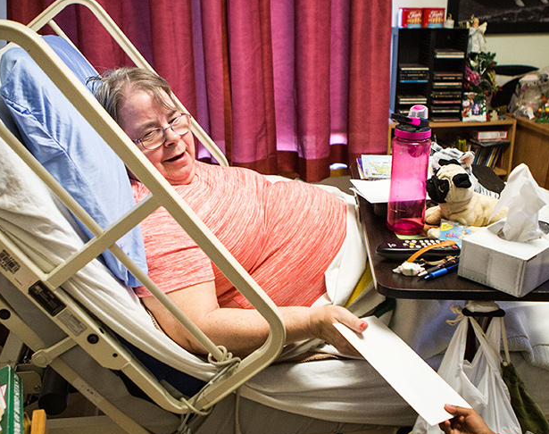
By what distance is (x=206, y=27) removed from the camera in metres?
2.62

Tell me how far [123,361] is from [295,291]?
0.47 metres

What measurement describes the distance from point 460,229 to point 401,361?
0.37 m

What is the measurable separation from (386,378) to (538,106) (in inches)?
102

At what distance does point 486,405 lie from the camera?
1.13 m

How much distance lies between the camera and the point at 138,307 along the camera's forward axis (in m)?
1.18

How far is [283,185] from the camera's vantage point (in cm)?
165

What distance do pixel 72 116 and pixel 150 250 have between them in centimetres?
32

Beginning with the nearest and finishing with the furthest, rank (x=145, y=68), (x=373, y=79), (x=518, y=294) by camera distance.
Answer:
(x=518, y=294) → (x=145, y=68) → (x=373, y=79)

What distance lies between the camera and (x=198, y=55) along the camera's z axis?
8.97 feet

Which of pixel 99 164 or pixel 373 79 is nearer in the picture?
pixel 99 164

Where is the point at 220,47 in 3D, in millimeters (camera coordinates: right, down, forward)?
(-237, -764, 2640)

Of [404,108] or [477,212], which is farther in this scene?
[404,108]

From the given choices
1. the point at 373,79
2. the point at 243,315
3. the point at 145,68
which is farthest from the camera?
the point at 373,79

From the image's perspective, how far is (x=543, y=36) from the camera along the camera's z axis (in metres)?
3.20

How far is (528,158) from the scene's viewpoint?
3086mm

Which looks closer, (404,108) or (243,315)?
(243,315)

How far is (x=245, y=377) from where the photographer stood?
1145 mm

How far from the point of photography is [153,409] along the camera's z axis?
1269mm

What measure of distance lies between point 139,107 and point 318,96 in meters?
1.38

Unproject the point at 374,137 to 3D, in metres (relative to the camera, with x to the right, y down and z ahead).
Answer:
(0.51, -0.40, 2.86)

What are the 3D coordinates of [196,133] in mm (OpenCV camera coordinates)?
(-266, -288, 2012)

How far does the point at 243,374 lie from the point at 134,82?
0.86m
